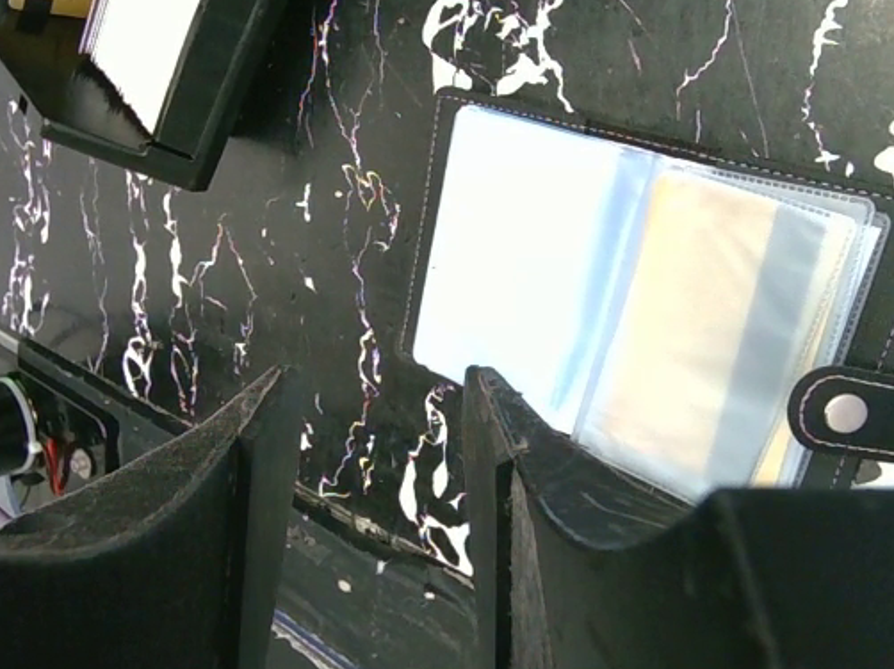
The card holder located at [560, 201] lies ahead of the gripper tips, along the gripper axis, by 0.095 m.
I need to move sideways to line up with the card holder located at [560, 201], and the move is 0.054 m to the right.
